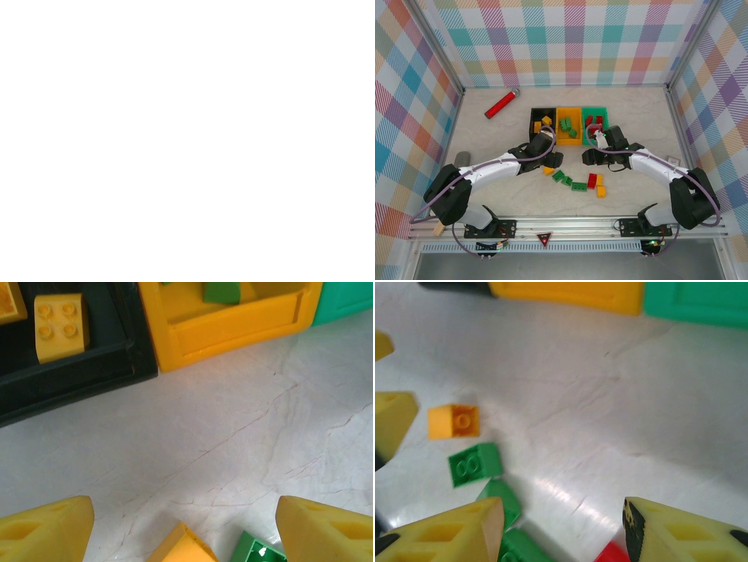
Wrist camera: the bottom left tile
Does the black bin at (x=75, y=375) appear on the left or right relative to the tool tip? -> Left
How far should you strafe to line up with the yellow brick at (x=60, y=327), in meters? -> 0.086 meters to the left
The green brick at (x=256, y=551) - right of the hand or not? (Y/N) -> Y
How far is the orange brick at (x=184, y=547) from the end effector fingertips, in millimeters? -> 55 millimeters
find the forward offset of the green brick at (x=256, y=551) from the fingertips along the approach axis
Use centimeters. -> 2.9 centimeters
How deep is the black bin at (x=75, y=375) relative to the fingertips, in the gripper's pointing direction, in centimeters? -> 6.7 centimeters
